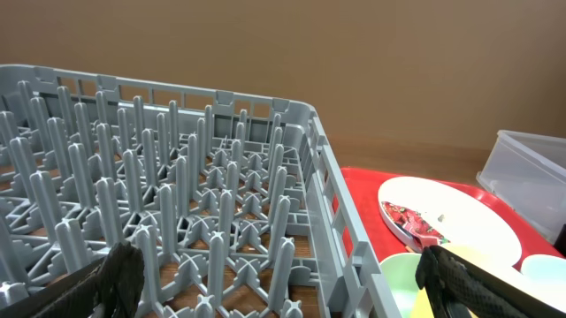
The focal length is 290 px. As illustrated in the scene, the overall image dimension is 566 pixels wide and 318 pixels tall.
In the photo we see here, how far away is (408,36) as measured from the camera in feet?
1.858

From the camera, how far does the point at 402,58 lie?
1.926 feet

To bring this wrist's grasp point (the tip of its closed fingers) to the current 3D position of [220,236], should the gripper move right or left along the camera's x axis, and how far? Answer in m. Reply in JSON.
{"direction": "left", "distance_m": 0.045}

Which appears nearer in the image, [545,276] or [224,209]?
[224,209]

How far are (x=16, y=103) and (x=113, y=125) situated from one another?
5.41 inches

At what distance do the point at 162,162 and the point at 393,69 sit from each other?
0.486m

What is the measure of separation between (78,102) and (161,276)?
1.191 ft

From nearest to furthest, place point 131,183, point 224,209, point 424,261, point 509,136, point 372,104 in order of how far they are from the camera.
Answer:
point 424,261
point 224,209
point 131,183
point 509,136
point 372,104

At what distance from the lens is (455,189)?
1.526 feet

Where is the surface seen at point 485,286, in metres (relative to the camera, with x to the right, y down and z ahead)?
(0.048, 0.030, 0.067)

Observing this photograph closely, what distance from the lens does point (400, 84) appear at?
2.012 feet

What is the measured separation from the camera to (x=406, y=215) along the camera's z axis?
0.399 meters

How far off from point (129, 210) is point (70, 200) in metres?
0.075

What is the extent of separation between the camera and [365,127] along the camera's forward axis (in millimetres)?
657

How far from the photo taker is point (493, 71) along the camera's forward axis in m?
0.616

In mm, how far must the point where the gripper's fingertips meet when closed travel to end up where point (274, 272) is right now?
147

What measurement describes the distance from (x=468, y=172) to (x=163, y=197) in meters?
0.587

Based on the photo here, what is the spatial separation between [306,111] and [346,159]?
13.4 cm

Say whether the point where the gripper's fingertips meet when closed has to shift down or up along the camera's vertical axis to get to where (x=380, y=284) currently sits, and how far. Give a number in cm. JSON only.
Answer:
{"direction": "down", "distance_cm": 4.7}

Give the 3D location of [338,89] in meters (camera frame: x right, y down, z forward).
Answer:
(0.116, -0.149, 0.609)

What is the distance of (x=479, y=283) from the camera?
0.225 feet

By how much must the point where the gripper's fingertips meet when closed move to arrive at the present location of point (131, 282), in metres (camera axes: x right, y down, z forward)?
(-0.047, 0.005, -0.006)

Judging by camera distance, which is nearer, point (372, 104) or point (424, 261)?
point (424, 261)

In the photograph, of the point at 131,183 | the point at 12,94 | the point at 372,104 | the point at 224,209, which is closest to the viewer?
the point at 224,209

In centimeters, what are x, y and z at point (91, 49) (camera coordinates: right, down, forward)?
(-36.1, -20.7, 53.4)

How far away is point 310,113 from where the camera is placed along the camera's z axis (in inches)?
18.13

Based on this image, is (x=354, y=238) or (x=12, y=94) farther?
(x=12, y=94)
